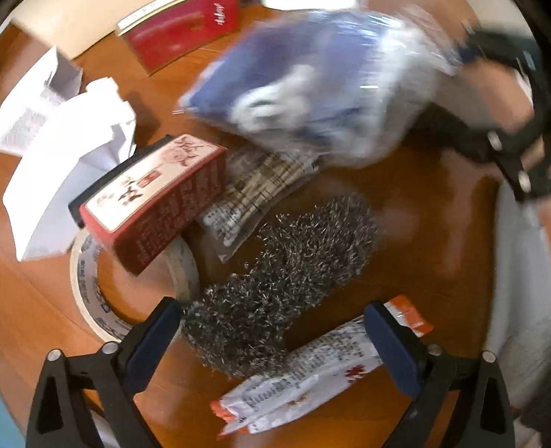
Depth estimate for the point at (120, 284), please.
approx. 14.3 cm
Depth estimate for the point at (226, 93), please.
approx. 11.6 cm
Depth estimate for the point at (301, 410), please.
approx. 11.4 cm
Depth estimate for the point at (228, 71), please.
approx. 11.6 cm
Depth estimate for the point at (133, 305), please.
approx. 14.4 cm
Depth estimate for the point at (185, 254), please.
approx. 13.6 cm
